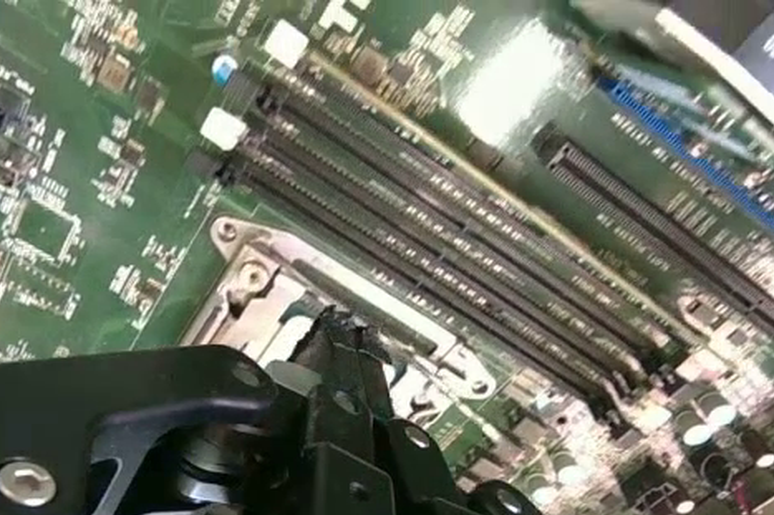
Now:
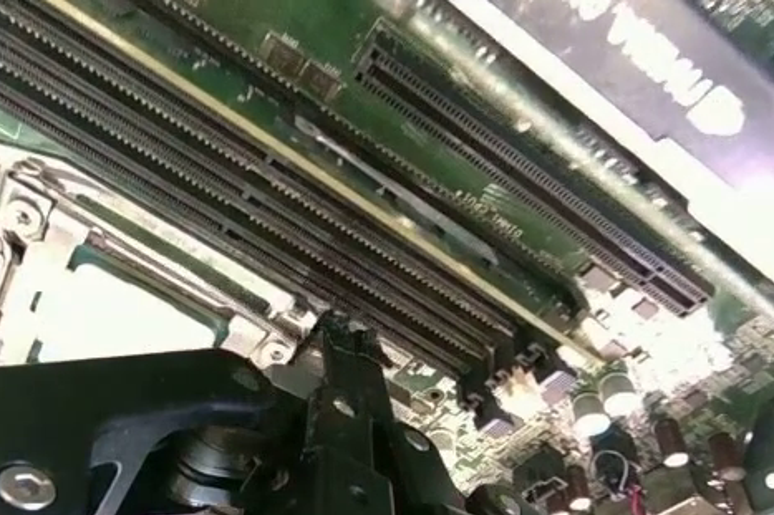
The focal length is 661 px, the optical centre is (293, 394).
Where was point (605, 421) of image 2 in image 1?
[708, 431]
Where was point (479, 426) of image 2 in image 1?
[614, 440]
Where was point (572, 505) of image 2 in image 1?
[678, 509]
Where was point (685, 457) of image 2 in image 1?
[772, 459]
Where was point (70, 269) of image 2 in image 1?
[281, 321]
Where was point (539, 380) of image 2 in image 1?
[668, 396]
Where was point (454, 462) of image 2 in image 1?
[572, 481]
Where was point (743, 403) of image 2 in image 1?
out of view
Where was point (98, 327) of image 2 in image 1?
hidden
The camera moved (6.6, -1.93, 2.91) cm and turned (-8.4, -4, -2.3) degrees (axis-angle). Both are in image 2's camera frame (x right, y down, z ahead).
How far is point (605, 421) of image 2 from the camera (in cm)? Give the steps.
In image 1: (708, 431)
Lens distortion: small
Without the rotation = (708, 431) rotated by (8.4, 4, 2.3) degrees = (776, 352)
Disparity in x = 776 − 605 = 171 px
Pixels from centre = 776 − 293 = 483 px
Depth = (focal length × move right − pixels from centre × move ahead) ÷ disparity = (661 × 6.6 − 483 × 2.91) ÷ 171 = (4362.6 − 1405.53) ÷ 171 = 2957.07 ÷ 171 = 17.3 cm
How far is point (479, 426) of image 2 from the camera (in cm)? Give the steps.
In image 1: (614, 440)
Lens distortion: small
Without the rotation = (614, 440) rotated by (8.4, 4, 2.3) degrees = (673, 357)
Disparity in x = 673 − 479 = 194 px
Pixels from centre = 673 − 293 = 380 px
Depth = (focal length × move right − pixels from centre × move ahead) ÷ disparity = (661 × 6.6 − 380 × 2.91) ÷ 194 = (4362.6 − 1105.8) ÷ 194 = 3256.8 ÷ 194 = 16.8 cm
